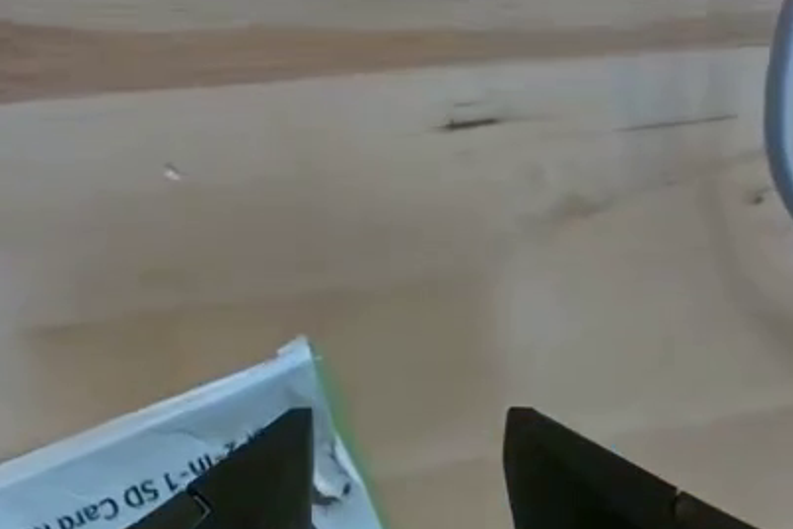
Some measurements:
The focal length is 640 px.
Determine, in the wrist camera frame, whether the TCP must shift up or down to point straight at the white printed label card.
down

Horizontal alignment with the white printed label card requires moving which way, left or right?
left

